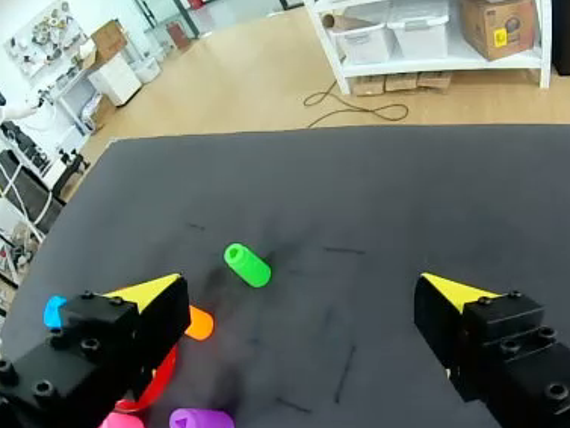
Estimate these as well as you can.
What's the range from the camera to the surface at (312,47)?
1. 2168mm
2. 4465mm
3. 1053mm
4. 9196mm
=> 1
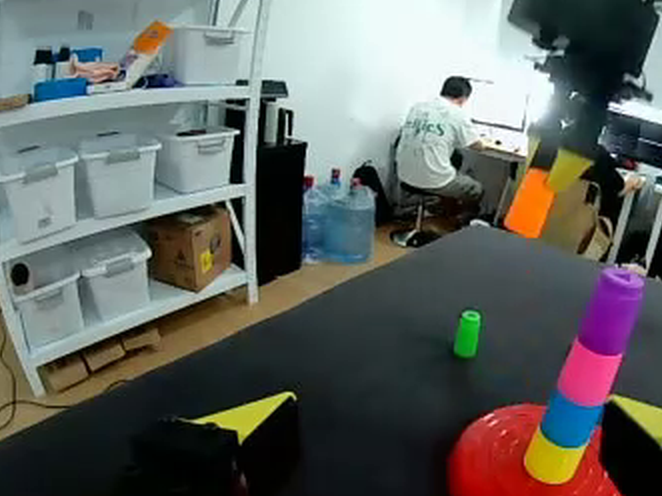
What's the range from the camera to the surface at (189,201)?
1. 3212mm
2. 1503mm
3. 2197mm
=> 2
